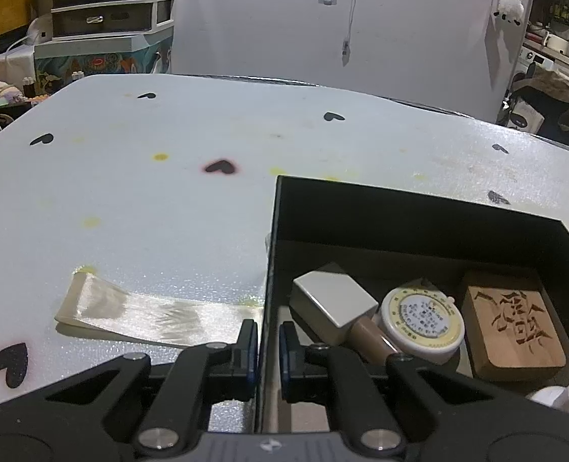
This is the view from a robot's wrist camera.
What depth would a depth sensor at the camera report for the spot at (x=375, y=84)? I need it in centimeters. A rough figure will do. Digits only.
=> 112
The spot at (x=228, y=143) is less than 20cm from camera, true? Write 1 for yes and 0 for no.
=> 0
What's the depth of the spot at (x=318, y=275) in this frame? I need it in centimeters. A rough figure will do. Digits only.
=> 21
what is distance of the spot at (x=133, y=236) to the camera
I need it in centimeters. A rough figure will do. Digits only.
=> 25
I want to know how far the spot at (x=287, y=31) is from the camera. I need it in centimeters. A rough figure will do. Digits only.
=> 105
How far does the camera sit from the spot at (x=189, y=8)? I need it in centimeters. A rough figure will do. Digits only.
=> 101
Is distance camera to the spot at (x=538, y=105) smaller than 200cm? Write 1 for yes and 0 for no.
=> 1
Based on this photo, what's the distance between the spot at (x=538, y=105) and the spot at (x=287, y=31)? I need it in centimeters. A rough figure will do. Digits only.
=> 86
